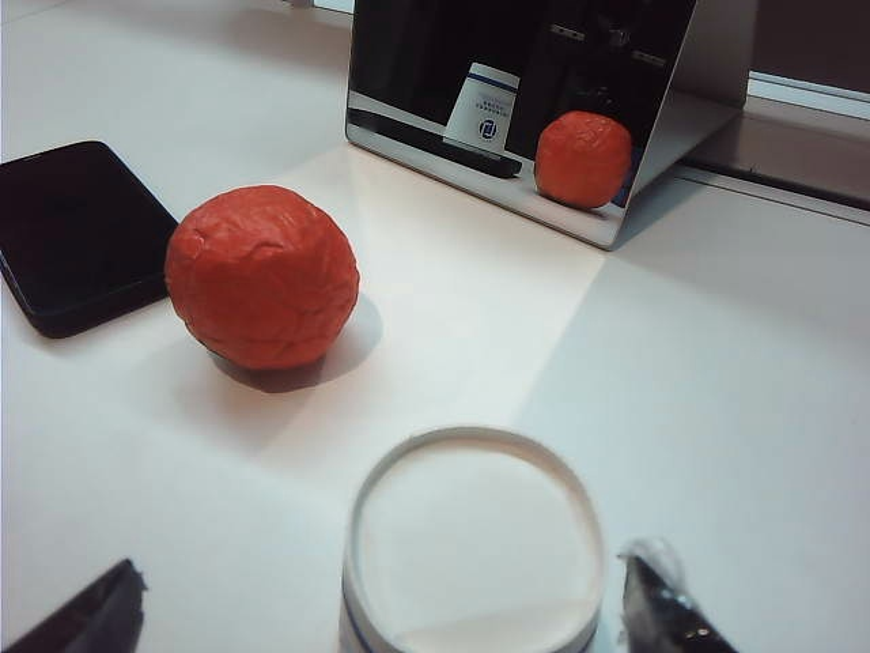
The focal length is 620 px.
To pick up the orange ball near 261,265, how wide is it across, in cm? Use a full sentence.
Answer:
The orange ball near 261,265 is roughly 7.1 centimeters across.
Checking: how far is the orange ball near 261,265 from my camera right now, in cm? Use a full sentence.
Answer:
The range from the camera to the orange ball near 261,265 is 22.2 centimeters.
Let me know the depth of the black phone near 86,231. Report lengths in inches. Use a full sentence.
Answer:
The black phone near 86,231 is at a depth of 12.5 inches.
